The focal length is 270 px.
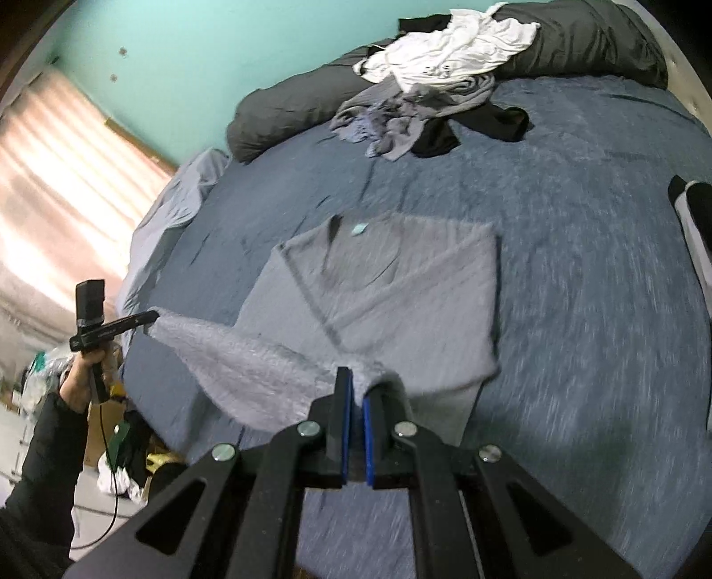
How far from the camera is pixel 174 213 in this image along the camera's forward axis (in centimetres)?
115.2

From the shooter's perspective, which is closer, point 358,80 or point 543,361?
point 543,361

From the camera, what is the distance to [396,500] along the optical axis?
24.9cm

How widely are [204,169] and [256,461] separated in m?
1.599

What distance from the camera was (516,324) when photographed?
0.284 metres

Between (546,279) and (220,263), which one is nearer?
(546,279)

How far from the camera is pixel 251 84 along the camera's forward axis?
3.169ft

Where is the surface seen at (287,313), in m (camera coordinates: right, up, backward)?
(-0.119, -0.014, -0.473)

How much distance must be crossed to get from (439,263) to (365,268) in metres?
0.119

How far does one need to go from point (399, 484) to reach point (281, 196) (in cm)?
79.5

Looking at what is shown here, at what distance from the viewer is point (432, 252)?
37.4 cm

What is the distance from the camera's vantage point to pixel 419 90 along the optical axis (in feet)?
1.579

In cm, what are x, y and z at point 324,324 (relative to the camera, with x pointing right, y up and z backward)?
(-4.8, -2.9, -41.4)

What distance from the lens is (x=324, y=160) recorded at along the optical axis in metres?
0.706

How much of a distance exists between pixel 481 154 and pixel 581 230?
25.2 cm

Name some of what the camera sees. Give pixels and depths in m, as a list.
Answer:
- sweater [391,285]: 0.382 m

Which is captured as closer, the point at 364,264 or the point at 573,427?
the point at 573,427

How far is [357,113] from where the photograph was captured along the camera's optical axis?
708 mm
